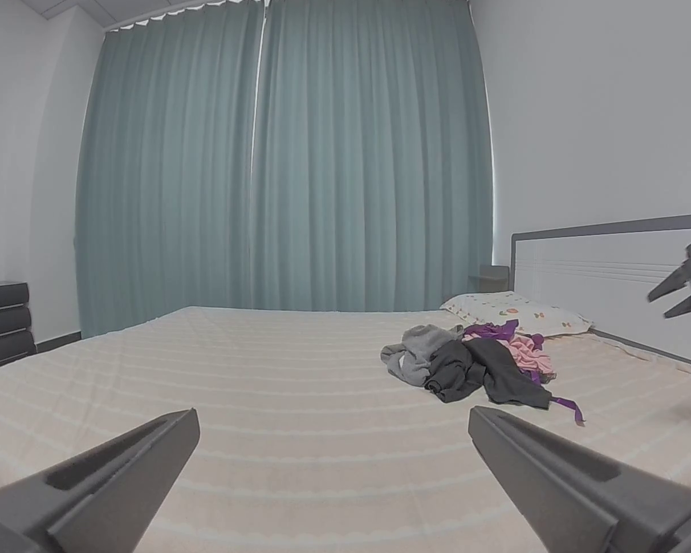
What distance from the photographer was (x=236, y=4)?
179.6 cm

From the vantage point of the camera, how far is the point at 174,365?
74.3cm

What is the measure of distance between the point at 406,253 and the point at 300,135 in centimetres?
109.7

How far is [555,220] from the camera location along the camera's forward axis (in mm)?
1279

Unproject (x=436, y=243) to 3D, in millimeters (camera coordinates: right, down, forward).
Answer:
(627, -229, 1984)

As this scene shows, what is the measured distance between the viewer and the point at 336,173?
192.3 cm

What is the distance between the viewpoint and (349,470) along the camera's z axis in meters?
0.394

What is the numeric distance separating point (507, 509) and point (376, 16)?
2.792 metres

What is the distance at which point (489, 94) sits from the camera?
1.830 meters

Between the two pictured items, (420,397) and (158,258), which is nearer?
(420,397)

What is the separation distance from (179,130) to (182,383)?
2.031m

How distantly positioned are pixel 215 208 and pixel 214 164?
32.5 cm

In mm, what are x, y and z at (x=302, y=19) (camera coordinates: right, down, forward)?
(-320, -2005, 1822)

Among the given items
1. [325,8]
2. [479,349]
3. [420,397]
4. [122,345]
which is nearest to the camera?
[420,397]

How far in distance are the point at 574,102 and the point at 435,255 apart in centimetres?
124.0

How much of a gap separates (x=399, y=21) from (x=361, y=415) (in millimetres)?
2623

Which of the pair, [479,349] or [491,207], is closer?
[479,349]

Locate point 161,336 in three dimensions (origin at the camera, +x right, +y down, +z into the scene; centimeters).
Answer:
(-71.5, 23.7, 101.6)

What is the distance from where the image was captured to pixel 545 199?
1.348m

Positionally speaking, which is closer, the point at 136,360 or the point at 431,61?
the point at 136,360

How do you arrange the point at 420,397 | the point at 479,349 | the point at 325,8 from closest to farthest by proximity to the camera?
the point at 420,397, the point at 479,349, the point at 325,8

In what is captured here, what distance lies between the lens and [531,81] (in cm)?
132.8

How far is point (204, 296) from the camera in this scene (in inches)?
77.92
